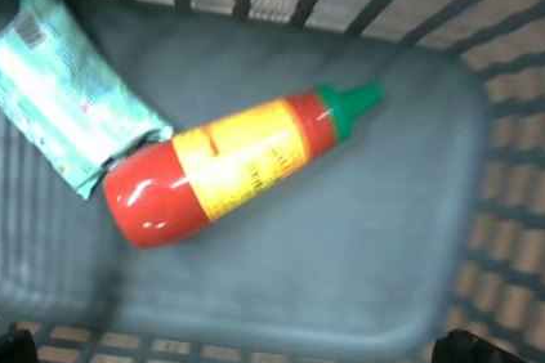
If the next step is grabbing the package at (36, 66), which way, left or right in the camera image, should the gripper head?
Left
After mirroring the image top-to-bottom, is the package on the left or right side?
Left
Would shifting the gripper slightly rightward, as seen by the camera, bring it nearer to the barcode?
No
